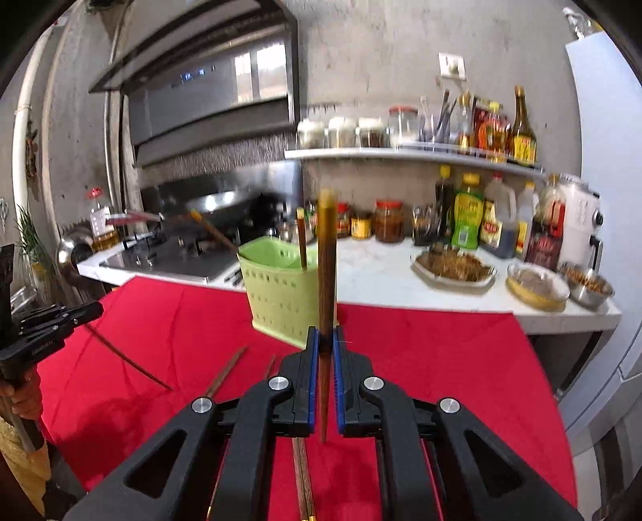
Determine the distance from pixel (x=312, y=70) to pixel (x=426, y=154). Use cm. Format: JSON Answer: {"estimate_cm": 49}
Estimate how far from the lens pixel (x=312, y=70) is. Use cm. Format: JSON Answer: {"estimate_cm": 63}
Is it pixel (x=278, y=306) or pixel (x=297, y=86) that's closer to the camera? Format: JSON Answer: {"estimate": "pixel (x=278, y=306)"}
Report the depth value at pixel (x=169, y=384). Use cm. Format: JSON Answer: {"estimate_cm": 28}
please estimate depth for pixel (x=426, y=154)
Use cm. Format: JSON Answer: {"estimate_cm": 57}
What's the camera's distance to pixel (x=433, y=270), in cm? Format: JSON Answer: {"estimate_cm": 53}
